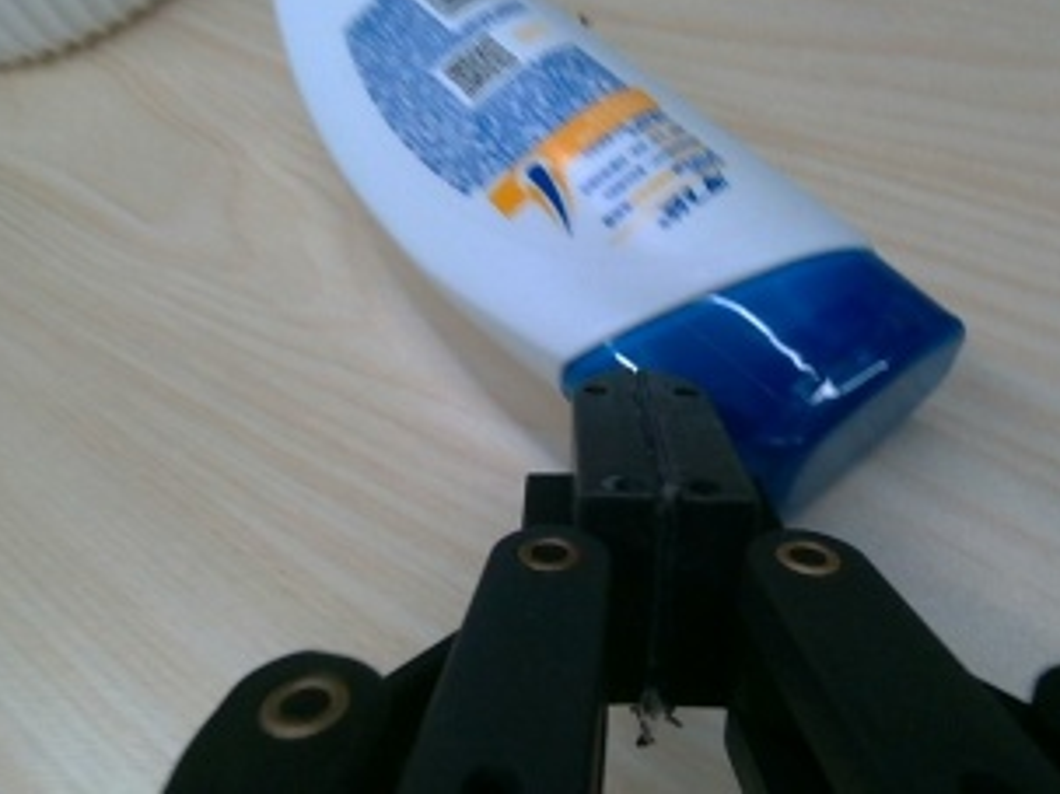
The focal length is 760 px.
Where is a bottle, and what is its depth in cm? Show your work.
Location: (613, 236)
Edges: (493, 335), (674, 95)
Apparent size = √((674 − 493)² + (335 − 95)²) = 301 px
Physical size ≈ 5.5 cm
Depth = focal length × physical size / apparent size = 760 × 5.5 / 301 = 13.9 cm
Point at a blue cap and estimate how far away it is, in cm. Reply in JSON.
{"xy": [813, 348], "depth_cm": 11.3}
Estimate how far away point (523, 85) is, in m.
0.14
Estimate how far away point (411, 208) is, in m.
0.14
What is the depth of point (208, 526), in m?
0.15
